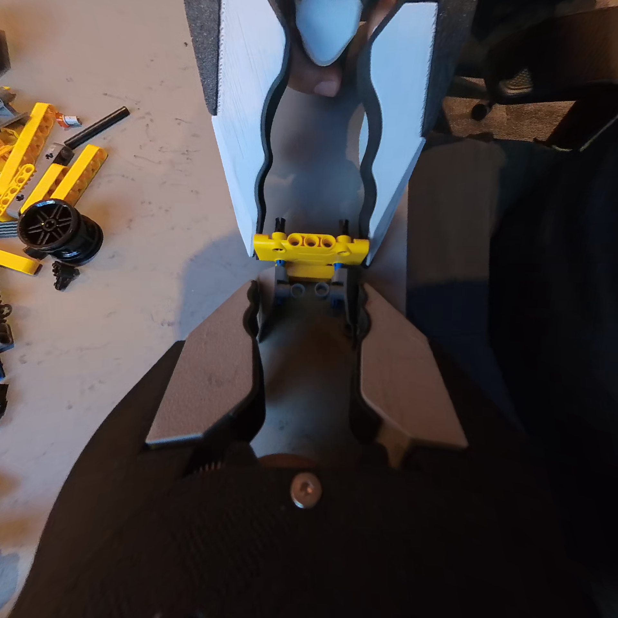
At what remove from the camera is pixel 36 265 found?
0.499ft

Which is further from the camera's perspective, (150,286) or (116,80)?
(116,80)

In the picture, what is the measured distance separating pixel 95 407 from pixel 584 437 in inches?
12.50

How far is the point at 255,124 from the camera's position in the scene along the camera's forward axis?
0.11 metres

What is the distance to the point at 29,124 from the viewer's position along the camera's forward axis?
0.559ft

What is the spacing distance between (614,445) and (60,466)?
0.33 metres

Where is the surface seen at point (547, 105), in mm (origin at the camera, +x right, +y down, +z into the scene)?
(951, -814, 1035)

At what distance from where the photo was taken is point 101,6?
0.677 feet

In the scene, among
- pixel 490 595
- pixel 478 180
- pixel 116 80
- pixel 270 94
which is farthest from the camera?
pixel 478 180

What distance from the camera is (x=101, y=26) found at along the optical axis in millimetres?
201

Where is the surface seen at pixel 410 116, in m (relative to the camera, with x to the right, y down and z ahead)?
(0.043, -0.081, 0.109)

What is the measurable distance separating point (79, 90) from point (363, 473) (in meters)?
0.29

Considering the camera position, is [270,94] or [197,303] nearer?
[270,94]

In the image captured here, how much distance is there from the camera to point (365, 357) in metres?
0.09

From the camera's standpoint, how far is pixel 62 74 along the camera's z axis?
19.0 cm

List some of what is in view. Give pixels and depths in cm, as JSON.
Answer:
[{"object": "pale table", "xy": [150, 301], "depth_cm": 15.2}, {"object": "black axle", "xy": [97, 127], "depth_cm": 17.5}, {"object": "black wheel hub", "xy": [57, 230], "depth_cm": 14.3}]

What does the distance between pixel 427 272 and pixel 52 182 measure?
0.30 meters

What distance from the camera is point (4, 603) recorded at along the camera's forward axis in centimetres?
11.7
